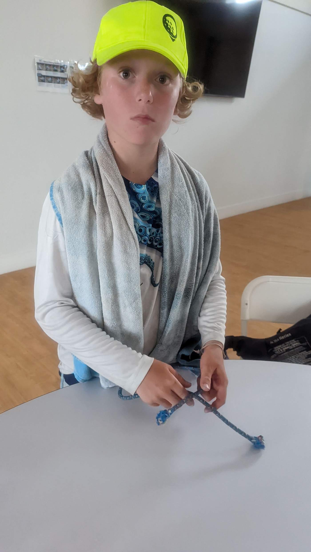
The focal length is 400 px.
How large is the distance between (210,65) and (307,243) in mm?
1673

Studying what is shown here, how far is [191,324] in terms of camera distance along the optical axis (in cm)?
90

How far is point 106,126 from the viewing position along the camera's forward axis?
77cm

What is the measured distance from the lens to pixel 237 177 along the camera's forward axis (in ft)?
13.6

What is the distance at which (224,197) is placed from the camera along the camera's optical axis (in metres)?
4.07

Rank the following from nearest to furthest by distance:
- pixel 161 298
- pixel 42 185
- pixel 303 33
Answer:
pixel 161 298 < pixel 42 185 < pixel 303 33

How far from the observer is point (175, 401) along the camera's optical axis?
0.63 m

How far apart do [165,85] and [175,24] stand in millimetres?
115

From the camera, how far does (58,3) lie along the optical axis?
90.9 inches

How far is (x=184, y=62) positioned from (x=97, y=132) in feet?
6.88

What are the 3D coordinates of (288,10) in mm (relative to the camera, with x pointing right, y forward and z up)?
(1257, 3816, 2520)

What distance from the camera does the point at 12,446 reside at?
22.8 inches

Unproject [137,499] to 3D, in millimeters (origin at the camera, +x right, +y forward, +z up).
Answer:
(-23, 512, -285)

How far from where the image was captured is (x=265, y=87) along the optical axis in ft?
13.1

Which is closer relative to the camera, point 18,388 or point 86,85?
point 86,85

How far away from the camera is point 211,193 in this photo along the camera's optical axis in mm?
4020

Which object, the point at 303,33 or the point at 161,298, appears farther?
the point at 303,33

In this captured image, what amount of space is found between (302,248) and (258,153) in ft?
4.74

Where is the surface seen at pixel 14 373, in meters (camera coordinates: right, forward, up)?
(-0.61, 1.73, -0.42)

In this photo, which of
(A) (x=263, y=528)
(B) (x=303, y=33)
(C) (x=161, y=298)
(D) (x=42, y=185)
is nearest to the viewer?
(A) (x=263, y=528)

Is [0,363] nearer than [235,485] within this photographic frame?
No

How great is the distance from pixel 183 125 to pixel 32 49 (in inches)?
53.1

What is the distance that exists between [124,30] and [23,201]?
2.03 meters
